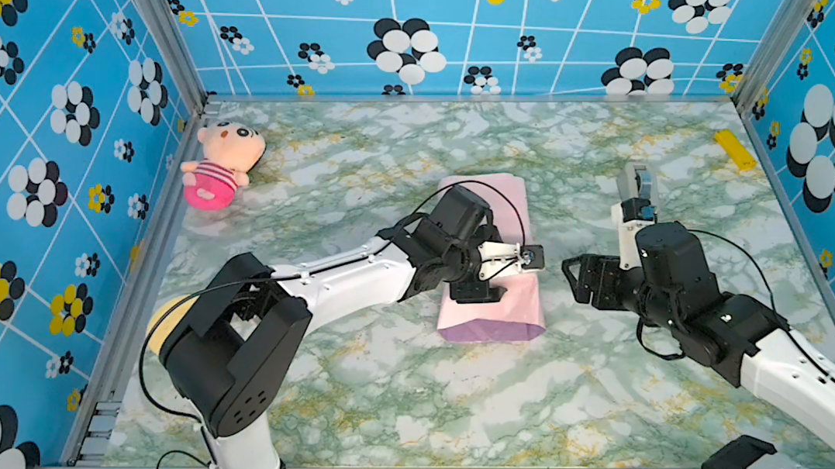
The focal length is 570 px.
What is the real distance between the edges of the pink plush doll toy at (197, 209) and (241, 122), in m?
0.175
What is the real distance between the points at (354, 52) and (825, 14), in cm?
87.8
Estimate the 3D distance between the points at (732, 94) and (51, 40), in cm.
128.1
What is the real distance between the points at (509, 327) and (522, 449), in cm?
17.2
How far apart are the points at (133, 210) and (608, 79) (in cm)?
98.1
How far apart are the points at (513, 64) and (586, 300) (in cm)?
59.6
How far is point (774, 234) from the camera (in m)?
1.030
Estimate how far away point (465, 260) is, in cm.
76.8
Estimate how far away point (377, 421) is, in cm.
82.6
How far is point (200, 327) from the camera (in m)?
0.489
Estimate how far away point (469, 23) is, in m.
1.128
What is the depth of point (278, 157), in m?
1.132
